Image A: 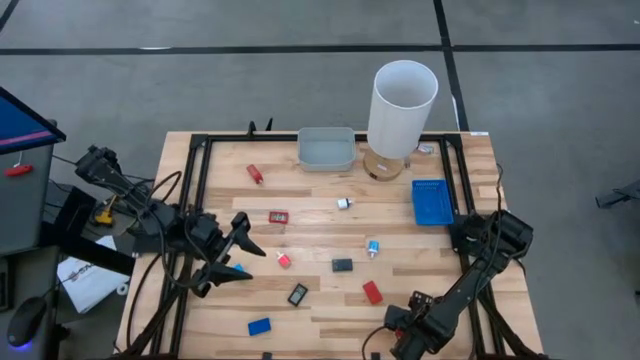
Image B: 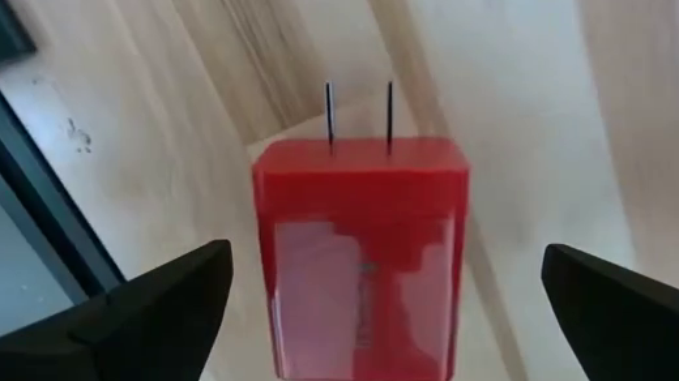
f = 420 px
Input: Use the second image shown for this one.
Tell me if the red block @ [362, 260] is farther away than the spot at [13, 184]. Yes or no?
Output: no
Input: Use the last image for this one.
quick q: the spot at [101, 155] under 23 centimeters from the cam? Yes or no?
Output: yes
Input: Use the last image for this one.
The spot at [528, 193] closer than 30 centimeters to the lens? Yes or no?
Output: yes
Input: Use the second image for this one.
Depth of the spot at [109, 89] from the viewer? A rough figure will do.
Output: 10 centimeters
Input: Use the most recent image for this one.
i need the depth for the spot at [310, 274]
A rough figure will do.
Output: 9 centimeters
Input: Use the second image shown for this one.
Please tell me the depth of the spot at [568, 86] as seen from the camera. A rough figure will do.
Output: 10 centimeters
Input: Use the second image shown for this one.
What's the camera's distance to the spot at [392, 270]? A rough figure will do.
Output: 9 centimeters
